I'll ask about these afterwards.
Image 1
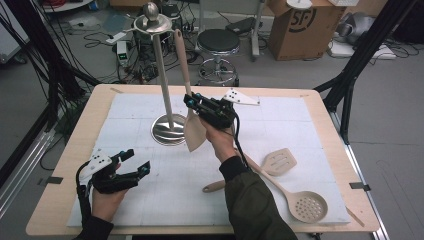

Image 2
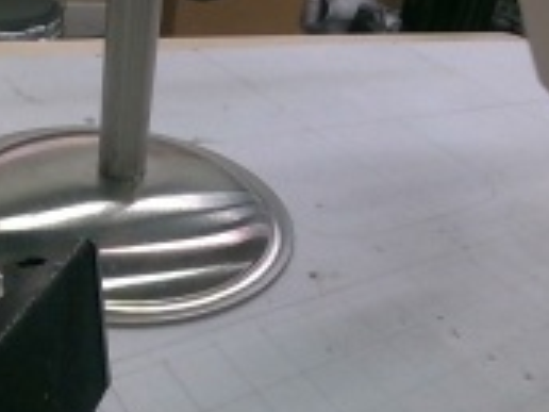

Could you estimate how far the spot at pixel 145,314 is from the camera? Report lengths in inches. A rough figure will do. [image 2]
Roughly 9 in.
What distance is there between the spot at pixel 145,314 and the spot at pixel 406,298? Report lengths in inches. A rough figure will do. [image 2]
Roughly 4 in.
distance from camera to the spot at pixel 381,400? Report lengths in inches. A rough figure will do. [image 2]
Roughly 9 in.
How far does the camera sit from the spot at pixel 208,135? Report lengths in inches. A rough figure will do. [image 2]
Roughly 15 in.
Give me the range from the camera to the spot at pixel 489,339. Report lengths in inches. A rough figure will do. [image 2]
Roughly 10 in.
